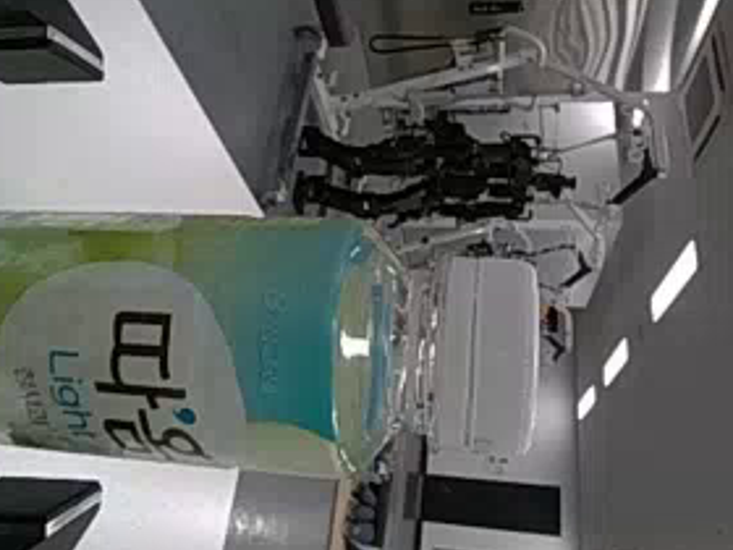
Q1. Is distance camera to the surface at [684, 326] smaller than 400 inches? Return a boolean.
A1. true

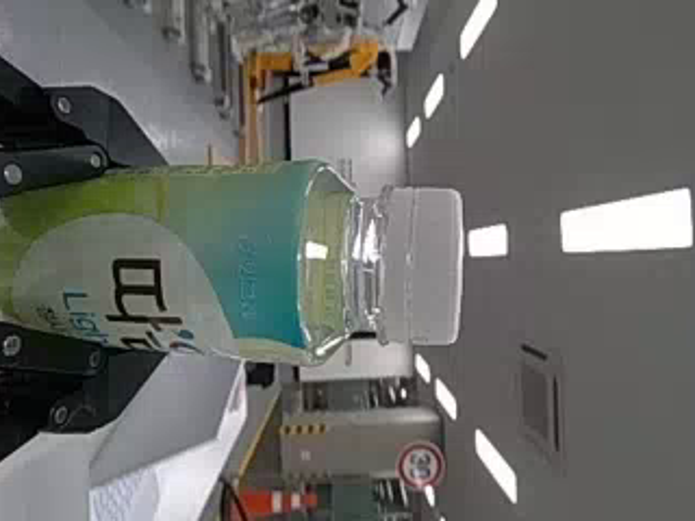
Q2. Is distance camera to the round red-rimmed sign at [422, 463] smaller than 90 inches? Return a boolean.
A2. false

